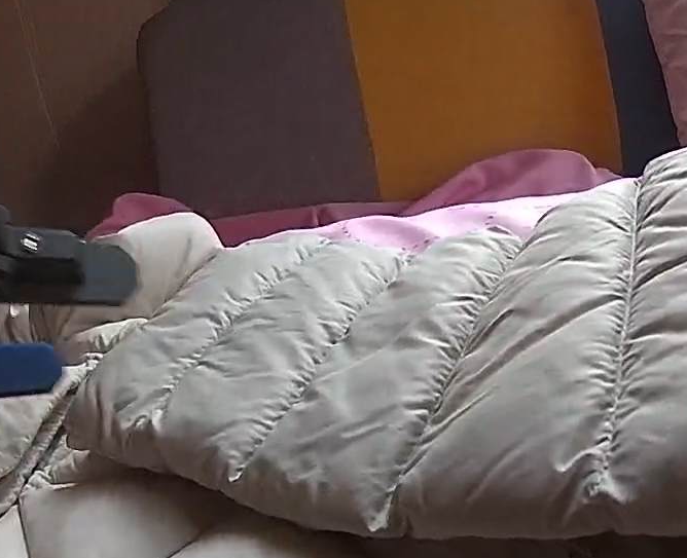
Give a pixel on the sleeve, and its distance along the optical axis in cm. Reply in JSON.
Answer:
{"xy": [567, 356], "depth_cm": 11.8}

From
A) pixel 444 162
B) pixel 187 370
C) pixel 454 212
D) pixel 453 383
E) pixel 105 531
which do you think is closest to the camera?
pixel 453 383

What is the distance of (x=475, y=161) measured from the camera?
0.957 meters

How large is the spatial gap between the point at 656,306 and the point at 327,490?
7.9cm

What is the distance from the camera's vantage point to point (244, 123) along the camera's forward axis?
3.368ft

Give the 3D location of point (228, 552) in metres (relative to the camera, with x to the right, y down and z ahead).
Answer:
(-0.029, 0.061, 0.137)

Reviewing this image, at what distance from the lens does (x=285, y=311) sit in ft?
0.647

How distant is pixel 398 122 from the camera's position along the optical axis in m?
0.973

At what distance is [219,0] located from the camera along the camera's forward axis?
1024mm

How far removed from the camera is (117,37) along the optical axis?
4.181ft

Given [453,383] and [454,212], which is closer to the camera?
[453,383]

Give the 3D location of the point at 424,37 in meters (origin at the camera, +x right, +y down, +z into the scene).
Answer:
(0.102, -0.381, 0.945)

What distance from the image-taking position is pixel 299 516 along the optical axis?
0.449ft

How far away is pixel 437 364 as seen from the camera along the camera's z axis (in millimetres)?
149

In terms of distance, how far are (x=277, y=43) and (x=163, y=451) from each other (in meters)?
0.938

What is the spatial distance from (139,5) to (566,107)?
0.907 metres

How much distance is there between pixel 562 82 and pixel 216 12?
579 mm

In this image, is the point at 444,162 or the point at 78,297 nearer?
the point at 78,297
